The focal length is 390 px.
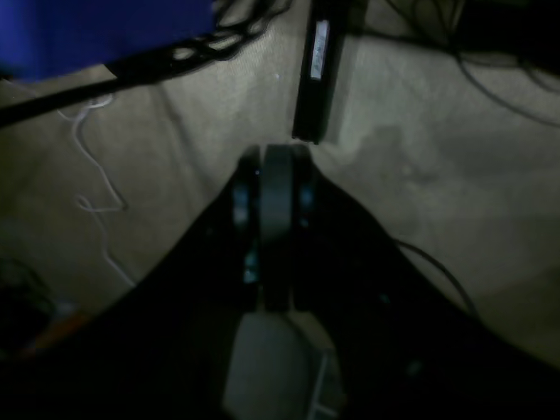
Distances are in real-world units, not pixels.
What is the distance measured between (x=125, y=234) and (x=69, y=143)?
0.244 metres

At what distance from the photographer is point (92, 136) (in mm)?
852

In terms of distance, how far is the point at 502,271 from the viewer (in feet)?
1.815

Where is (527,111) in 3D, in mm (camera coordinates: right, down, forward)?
(297, -117, 440)

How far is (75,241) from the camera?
3.594ft

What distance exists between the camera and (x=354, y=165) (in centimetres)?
57.4

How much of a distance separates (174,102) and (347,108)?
1.122 feet

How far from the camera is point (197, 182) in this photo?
0.797m

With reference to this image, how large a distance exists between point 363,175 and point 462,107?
16.5cm

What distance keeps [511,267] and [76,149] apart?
2.913 feet

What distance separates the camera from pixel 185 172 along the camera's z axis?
797 millimetres

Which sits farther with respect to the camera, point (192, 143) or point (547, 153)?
point (192, 143)

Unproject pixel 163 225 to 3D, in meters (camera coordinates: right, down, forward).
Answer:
(-0.263, 0.035, 0.913)

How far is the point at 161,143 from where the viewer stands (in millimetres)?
781

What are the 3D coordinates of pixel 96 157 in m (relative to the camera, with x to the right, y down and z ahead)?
(-0.400, -0.116, 0.884)

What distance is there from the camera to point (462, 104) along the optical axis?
46.9 cm

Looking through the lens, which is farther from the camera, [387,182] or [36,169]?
[36,169]

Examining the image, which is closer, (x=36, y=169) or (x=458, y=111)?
(x=458, y=111)

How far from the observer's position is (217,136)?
28.13 inches

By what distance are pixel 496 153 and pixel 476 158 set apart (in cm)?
2.5

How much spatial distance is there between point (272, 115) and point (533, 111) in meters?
0.374
